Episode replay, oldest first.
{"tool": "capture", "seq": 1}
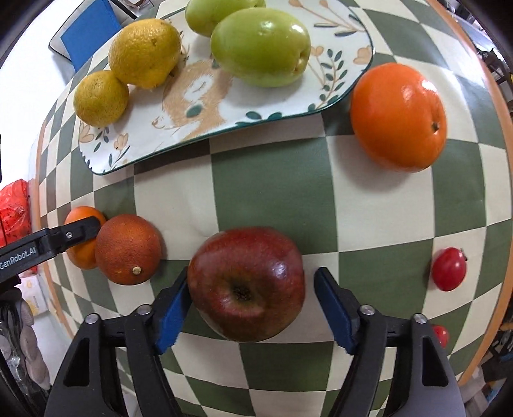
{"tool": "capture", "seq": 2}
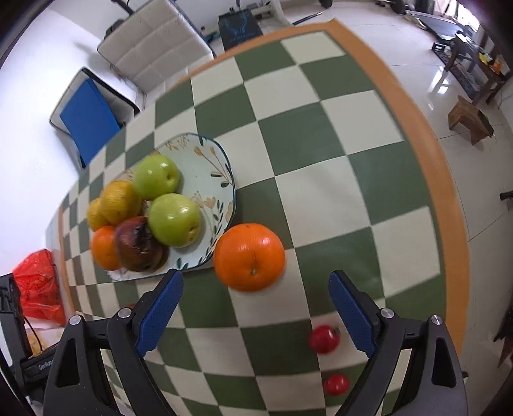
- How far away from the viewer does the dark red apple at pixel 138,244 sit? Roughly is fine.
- 18 centimeters
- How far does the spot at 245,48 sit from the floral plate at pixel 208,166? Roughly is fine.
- 22 centimeters
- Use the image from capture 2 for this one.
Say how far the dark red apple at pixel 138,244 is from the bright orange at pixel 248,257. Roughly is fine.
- 12 centimeters
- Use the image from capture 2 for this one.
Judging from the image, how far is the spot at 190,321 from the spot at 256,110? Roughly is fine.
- 27 centimeters
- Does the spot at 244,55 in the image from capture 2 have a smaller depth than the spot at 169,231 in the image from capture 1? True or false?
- False
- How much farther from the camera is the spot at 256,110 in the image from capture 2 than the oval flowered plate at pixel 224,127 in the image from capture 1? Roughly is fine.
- 11 centimeters
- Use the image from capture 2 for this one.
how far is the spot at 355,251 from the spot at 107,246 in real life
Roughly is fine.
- 29 centimeters
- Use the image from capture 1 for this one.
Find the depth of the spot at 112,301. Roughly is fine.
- 18 centimeters
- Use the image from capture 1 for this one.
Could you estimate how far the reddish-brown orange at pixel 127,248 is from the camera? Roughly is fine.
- 11 centimeters
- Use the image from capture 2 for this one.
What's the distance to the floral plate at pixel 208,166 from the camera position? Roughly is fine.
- 21 centimeters
